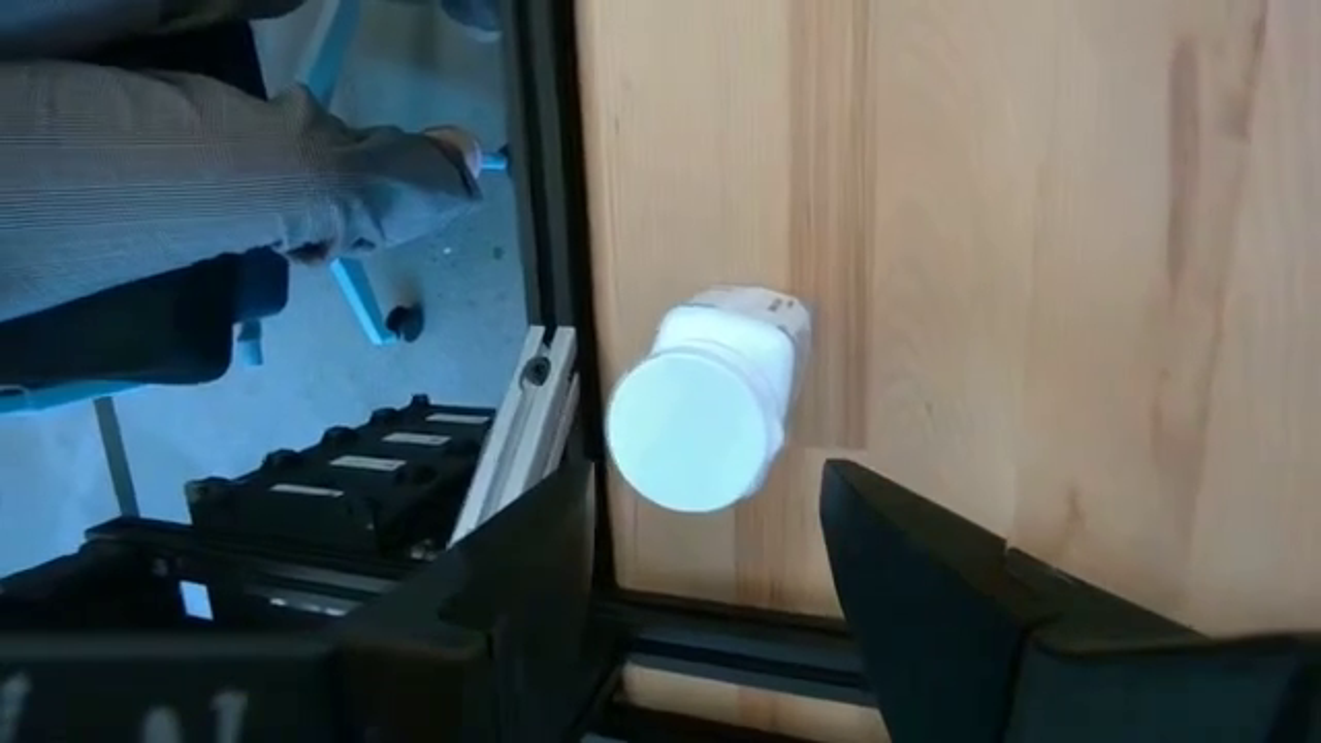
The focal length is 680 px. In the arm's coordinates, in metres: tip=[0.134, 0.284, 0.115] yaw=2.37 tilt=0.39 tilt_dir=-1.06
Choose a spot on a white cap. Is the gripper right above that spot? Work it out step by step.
White cap: at (694, 434)
Going straight down, the gripper lands at: (786, 404)
Gap right in the picture ≈ -0.019 m
Gap up in the picture ≈ -0.006 m
Picture right, in the arm's axes = (cos(yaw), sin(yaw)) = (cos(2.37), sin(2.37)) = (-0.717, 0.697)
Picture up, in the arm's axes = (-sin(yaw), cos(yaw)) = (-0.697, -0.717)
Move = gap right × picture right + gap up × picture up = -0.019 × (-0.717, 0.697) + (-0.006) × (-0.697, -0.717) = (0.018, -0.009) m
Goal = tip + move = (0.134, 0.284) + (0.018, -0.009) = (0.152, 0.275) m
Distance to move = √(0.018² + (-0.009)²) = 0.02012 m
Lined up (within 0.02 m)? 0.02012 ≥ 0.02, so no
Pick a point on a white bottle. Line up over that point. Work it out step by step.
White bottle: at (704, 395)
Going straight down, the gripper lands at: (786, 404)
Gap right in the picture ≈ -0.017 m
Gap up in the picture ≈ 0.003 m
Picture right, in the arm's axes = (cos(yaw), sin(yaw)) = (cos(2.37), sin(2.37)) = (-0.717, 0.697)
Picture up, in the arm's axes = (-sin(yaw), cos(yaw)) = (-0.697, -0.717)
Move = gap right × picture right + gap up × picture up = -0.017 × (-0.717, 0.697) + 0.003 × (-0.697, -0.717) = (0.010, -0.014) m
Goal = tip + move = (0.134, 0.284) + (0.010, -0.014) = (0.144, 0.270) m
Distance to move = √(0.010² + (-0.014)²) = 0.017 m
Lined up to begin with (within 0.02 m)? 0.017 < 0.02, so yes
